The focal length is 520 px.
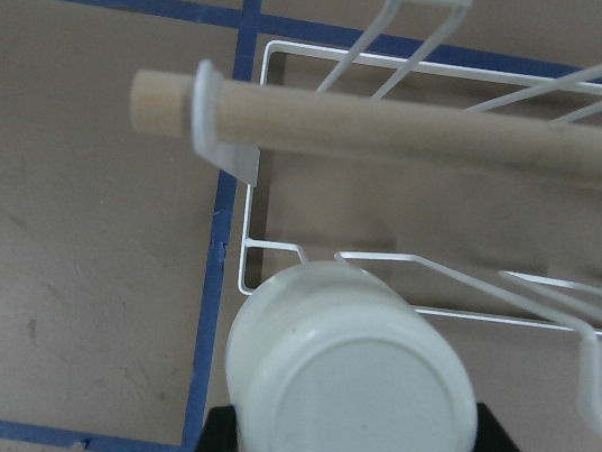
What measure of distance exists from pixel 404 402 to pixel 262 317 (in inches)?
1.94

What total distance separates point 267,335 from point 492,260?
0.600 ft

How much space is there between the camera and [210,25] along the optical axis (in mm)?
280

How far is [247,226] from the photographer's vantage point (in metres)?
0.276

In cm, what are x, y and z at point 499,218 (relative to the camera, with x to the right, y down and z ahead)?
(10.8, -0.4, 28.2)

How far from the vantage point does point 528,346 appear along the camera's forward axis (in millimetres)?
284

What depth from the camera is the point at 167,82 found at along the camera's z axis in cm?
10.8

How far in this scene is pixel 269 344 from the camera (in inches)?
5.26

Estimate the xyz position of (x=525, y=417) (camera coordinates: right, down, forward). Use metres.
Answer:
(0.125, 0.107, 0.286)

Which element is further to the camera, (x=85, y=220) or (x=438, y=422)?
(x=85, y=220)

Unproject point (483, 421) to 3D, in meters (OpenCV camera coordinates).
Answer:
(0.049, 0.052, 0.136)

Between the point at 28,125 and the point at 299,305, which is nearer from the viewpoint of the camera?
the point at 299,305

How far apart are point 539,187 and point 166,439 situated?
24.6 centimetres

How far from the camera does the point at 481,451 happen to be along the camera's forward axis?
0.131m

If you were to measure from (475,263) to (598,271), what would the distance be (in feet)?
0.222

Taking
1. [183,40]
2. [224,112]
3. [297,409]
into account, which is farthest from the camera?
[183,40]

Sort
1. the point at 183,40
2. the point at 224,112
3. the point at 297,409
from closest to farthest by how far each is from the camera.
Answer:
the point at 224,112, the point at 297,409, the point at 183,40

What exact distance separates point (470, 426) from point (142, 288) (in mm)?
198

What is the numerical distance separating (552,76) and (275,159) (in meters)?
0.155

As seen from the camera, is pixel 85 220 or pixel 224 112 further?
pixel 85 220

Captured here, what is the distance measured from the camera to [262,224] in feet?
0.921

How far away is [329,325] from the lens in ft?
0.423

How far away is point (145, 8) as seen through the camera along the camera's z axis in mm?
279
